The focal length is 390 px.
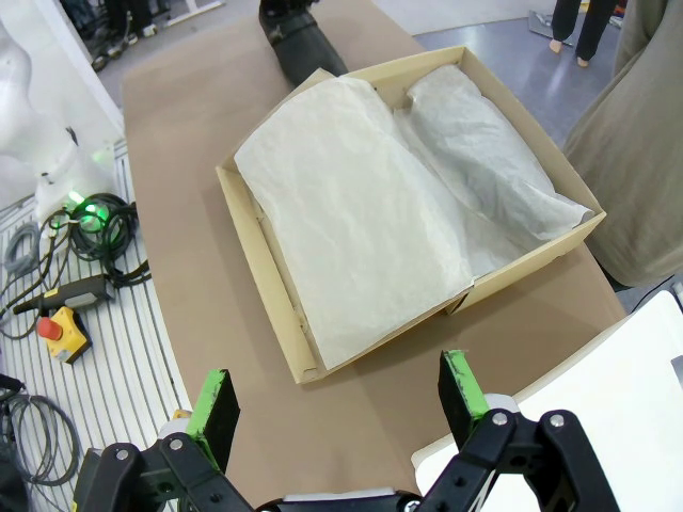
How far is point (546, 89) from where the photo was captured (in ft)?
6.10

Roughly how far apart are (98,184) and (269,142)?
46.7 centimetres

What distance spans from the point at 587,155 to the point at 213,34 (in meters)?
0.82

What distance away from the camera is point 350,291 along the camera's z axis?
0.44m

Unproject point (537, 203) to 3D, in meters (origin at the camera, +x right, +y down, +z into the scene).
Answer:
(0.235, -0.073, 0.421)

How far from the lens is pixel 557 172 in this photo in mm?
450

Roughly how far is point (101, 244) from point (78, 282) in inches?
3.73

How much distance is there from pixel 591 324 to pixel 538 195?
0.20m

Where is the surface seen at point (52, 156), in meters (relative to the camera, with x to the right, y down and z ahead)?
(-0.552, -0.206, 0.572)

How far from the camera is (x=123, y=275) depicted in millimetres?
671

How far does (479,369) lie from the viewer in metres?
0.45

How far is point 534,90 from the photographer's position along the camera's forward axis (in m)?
1.85

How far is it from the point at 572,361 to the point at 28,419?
0.94m

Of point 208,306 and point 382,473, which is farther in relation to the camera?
point 208,306

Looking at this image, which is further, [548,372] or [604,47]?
[604,47]

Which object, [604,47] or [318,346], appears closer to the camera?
[318,346]

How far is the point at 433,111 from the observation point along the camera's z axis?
0.50 metres

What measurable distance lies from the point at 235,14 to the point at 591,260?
2791 millimetres

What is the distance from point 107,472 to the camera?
0.08 m

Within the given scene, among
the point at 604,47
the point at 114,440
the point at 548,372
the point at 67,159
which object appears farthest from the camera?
the point at 604,47

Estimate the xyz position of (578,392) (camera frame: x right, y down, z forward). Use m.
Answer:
(0.222, 0.120, 0.301)

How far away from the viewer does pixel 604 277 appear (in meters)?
0.48

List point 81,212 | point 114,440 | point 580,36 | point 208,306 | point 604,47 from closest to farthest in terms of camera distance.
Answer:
point 208,306 → point 114,440 → point 81,212 → point 580,36 → point 604,47
